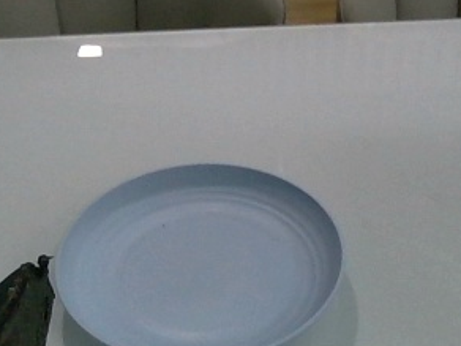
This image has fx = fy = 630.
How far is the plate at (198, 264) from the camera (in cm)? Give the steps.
True span ≈ 19.5 cm
Edge pixels: (56, 267), (341, 267)
Span in the image = 341 − 56 = 285 px
Depth = focal length × true span ÷ span in the image = 630 × 19.5 ÷ 285 = 43.1 cm
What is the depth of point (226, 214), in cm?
50.6
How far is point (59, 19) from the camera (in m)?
1.009
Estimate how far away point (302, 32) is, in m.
0.838
